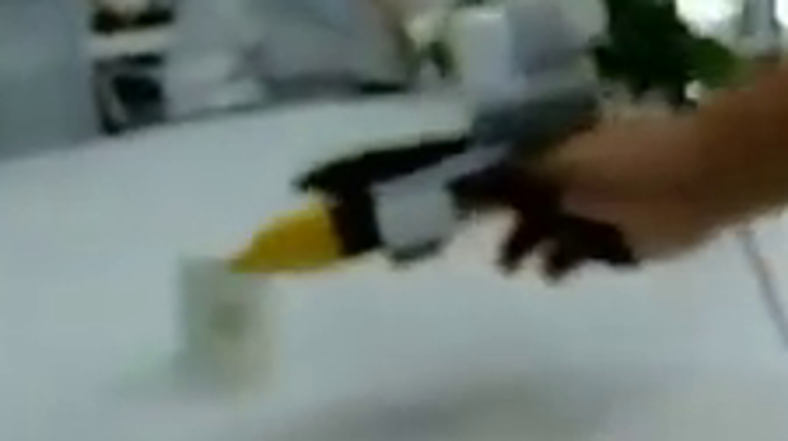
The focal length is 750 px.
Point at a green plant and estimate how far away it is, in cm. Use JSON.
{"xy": [653, 54], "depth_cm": 74.3}
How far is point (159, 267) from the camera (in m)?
0.607
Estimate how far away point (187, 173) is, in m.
0.900
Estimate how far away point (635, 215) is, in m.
0.337
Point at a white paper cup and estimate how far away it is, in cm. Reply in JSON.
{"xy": [225, 344], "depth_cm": 41.9}
